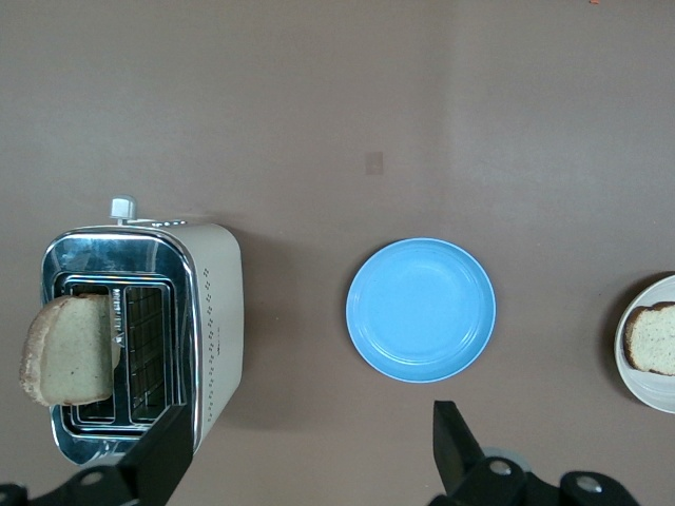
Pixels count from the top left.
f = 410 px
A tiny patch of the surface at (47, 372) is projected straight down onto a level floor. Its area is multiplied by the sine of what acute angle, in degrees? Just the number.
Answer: 12
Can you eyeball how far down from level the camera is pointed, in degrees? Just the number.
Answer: 83
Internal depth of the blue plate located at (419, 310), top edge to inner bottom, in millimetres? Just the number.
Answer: 13
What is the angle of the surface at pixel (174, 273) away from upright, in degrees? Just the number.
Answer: 84
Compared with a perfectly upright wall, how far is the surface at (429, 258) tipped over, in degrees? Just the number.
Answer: 78
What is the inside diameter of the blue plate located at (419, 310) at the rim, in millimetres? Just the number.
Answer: 185
